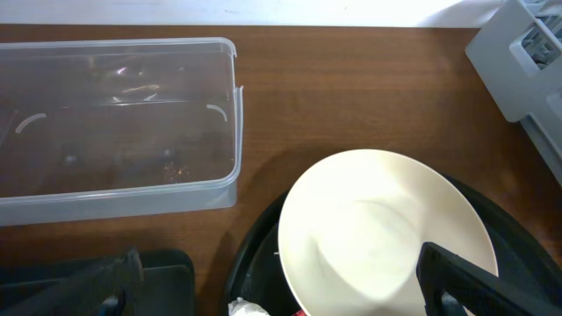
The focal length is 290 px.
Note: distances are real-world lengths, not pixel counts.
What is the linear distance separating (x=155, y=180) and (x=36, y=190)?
0.138 m

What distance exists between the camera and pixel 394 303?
286 millimetres

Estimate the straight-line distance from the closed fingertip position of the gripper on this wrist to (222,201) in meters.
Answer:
0.221

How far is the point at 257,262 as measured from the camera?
306 mm

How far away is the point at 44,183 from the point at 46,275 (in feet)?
0.370

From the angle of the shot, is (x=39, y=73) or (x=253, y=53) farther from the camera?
(x=253, y=53)

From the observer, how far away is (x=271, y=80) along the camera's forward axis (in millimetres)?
438

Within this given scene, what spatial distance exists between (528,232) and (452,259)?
0.336 meters

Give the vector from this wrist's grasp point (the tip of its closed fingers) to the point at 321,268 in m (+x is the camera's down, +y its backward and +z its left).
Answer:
(0.081, -0.203, -0.043)

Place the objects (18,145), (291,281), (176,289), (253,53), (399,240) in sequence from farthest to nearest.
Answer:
(253,53)
(18,145)
(399,240)
(176,289)
(291,281)

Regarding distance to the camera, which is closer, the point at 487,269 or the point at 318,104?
the point at 487,269

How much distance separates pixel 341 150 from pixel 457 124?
0.610 feet

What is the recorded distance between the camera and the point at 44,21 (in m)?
0.474

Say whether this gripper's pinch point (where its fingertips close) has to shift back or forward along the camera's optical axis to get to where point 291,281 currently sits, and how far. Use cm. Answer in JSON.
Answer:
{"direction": "forward", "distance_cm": 15.7}

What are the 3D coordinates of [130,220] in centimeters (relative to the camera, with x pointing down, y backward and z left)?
(7.1, -32.4, 17.3)

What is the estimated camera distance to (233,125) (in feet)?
0.936

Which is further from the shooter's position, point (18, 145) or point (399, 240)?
point (18, 145)

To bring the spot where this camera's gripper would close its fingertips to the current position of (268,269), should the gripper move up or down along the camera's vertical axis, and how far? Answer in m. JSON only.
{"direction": "down", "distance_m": 0.084}

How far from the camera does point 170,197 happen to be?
26.4 cm

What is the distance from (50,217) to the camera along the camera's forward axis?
0.962 ft

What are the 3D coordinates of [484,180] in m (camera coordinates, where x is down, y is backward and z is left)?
(0.028, -0.372, -0.267)

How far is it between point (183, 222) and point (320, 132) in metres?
0.211

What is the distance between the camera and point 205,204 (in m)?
0.310

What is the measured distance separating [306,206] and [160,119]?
9.22 inches

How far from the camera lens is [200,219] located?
329 millimetres

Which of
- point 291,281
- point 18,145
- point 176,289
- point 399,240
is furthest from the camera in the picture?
point 18,145

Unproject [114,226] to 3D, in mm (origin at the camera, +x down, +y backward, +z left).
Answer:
(77, -320, 189)
